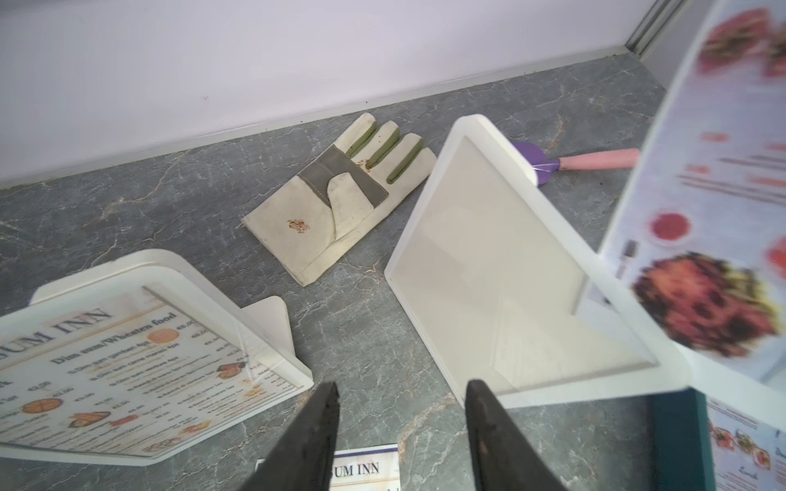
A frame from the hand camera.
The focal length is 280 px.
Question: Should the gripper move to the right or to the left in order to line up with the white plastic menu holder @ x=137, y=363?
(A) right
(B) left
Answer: (B)

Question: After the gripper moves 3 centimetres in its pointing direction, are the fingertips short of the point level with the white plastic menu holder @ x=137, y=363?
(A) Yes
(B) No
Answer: (A)

